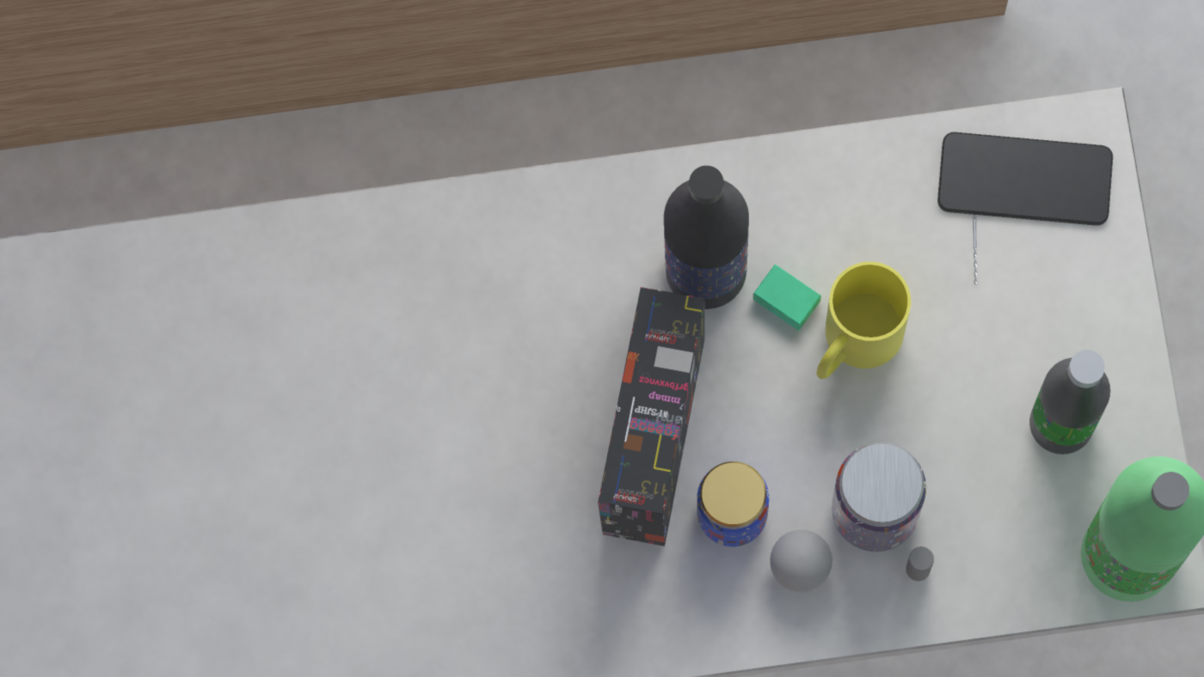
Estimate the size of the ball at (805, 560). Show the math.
Real span ≈ 5.6 cm
Edge pixels: (770, 560), (832, 560)
Span in pixels = 832 - 770 = 62 px
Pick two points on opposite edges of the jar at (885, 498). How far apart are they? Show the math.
Real span ≈ 7.8 cm
Edge pixels: (835, 486), (921, 507)
Span in pixels = √((921 - 835)² + (507 - 486)²) = 89 px
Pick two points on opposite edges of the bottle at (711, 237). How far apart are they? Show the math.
Real span ≈ 7.4 cm
Edge pixels: (664, 237), (747, 237)
Span in pixels = 747 - 664 = 83 px
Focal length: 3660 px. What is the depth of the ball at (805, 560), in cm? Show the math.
Distance from the camera = focal length · real span / span in pixels = 3660 · 5.6 / 62 = 330.6 cm
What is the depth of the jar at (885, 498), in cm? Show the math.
Distance from the camera = focal length · real span / span in pixels = 3660 · 7.8 / 89 = 320.8 cm
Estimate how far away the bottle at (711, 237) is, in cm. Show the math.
Distance from the camera = focal length · real span / span in pixels = 3660 · 7.4 / 83 = 326.3 cm
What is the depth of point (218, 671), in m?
3.344
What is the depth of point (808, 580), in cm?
330.2
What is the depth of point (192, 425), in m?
3.398
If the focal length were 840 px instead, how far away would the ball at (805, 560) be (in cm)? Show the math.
Distance from the camera = focal length · real span / span in pixels = 840 · 5.6 / 62 = 75.9 cm
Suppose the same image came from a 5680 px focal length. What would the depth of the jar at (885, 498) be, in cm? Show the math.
Distance from the camera = focal length · real span / span in pixels = 5680 · 7.8 / 89 = 497.8 cm
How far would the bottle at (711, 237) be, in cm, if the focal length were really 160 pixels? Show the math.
Distance from the camera = focal length · real span / span in pixels = 160 · 7.4 / 83 = 14.3 cm
